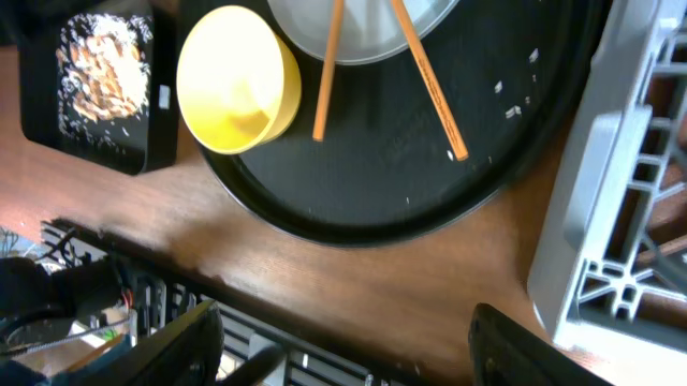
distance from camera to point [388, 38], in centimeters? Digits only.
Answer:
27.5
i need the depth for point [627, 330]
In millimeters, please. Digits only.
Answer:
207
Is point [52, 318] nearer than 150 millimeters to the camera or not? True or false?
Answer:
False.
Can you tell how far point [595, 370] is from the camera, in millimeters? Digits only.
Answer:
240
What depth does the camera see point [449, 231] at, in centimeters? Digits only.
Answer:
27.6
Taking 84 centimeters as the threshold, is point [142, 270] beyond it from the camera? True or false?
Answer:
False.
